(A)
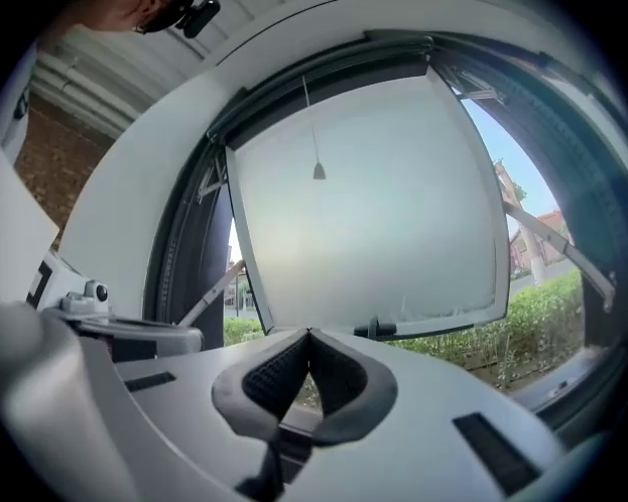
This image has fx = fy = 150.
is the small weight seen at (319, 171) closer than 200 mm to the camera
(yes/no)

no

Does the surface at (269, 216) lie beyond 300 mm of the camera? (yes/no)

yes

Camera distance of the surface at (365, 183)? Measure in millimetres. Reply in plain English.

The estimated depth of the surface at (365, 183) from the camera is 381 mm.

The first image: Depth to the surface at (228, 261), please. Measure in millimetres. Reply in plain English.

The surface at (228, 261) has a depth from the camera of 496 mm.

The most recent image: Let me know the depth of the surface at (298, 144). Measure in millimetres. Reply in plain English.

Seen from the camera, the surface at (298, 144) lies at a depth of 431 mm.

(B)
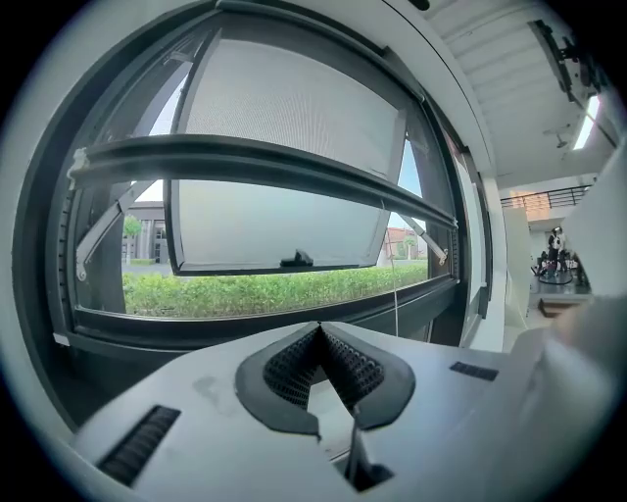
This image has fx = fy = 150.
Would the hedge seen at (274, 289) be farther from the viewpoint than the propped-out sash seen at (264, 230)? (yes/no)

yes

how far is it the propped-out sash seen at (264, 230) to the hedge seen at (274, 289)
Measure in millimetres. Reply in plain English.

The propped-out sash seen at (264, 230) and the hedge seen at (274, 289) are 763 mm apart.

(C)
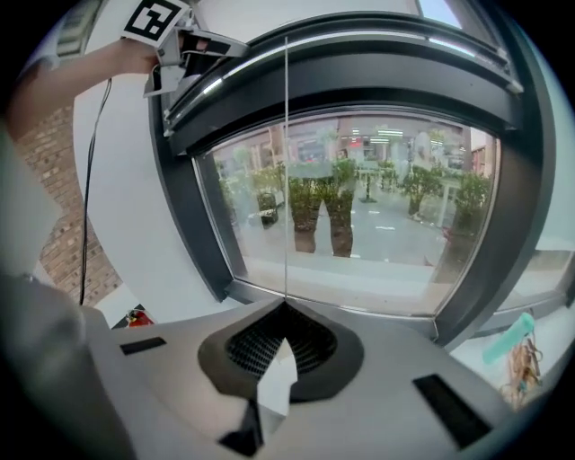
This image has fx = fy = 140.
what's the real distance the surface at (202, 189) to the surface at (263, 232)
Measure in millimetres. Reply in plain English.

The distance separating the surface at (202, 189) and the surface at (263, 232) is roughly 287 mm.

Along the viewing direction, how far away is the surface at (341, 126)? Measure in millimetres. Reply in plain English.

The surface at (341, 126) has a depth from the camera of 232 mm.

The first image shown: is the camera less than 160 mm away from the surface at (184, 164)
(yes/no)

no

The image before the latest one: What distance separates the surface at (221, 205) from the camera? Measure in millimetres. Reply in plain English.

The surface at (221, 205) lies at roughly 369 mm from the camera.

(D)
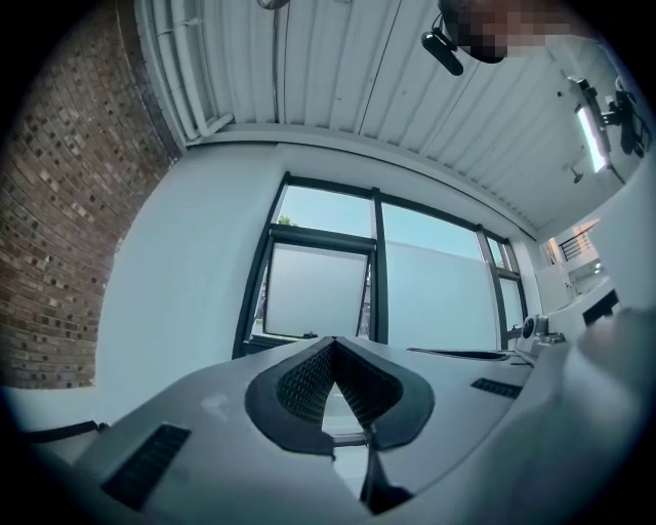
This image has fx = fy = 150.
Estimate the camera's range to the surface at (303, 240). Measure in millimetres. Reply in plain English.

From the viewpoint of this photo, the surface at (303, 240) is 1164 mm away.

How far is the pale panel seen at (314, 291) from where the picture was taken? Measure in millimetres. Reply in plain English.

From the lens, the pale panel seen at (314, 291) is about 1264 mm away.

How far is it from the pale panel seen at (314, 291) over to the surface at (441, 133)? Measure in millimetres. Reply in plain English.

The pale panel seen at (314, 291) and the surface at (441, 133) are 1959 mm apart.

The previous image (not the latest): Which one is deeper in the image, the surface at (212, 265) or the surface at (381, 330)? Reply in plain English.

Of the surface at (381, 330) and the surface at (212, 265), the one farther from the camera is the surface at (212, 265).

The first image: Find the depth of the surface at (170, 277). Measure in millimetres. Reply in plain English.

Looking through the camera, the surface at (170, 277) is about 274 mm away.

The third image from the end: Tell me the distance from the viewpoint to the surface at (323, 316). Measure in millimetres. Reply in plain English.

The estimated depth of the surface at (323, 316) from the camera is 163 mm.

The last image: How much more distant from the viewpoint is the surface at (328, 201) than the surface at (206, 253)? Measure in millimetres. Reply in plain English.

The surface at (328, 201) is farther from the camera than the surface at (206, 253) by 738 mm.

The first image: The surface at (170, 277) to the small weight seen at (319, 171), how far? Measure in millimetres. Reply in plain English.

distance from the surface at (170, 277) to the small weight seen at (319, 171) is roughly 481 mm

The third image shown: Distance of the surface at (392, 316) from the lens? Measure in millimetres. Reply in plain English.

The camera depth at the surface at (392, 316) is 347 mm.

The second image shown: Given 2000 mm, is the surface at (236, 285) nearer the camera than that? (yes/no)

yes

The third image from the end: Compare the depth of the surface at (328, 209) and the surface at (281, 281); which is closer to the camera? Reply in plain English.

Between the surface at (328, 209) and the surface at (281, 281), the one more in the foreground is the surface at (328, 209).

